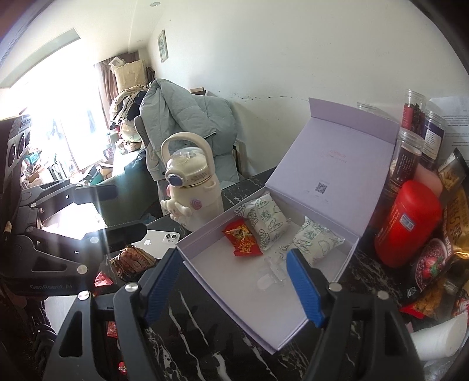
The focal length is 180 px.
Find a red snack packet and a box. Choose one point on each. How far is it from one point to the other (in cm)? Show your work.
Red snack packet: at (236, 232), depth ≈ 32.6 cm
Box: at (329, 178), depth ≈ 31.2 cm
Gap across the image ≈ 20.8 cm
Depth gap = 32.6 - 31.2 = 1.4 cm
Total distance = √(gap across the image² + depth gap²) = √(20.8² + 1.4²) = 20.8 cm
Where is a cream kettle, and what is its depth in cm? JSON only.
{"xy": [194, 191], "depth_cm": 29.8}
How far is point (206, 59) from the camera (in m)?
0.87
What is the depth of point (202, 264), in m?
0.31
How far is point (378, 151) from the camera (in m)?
0.27
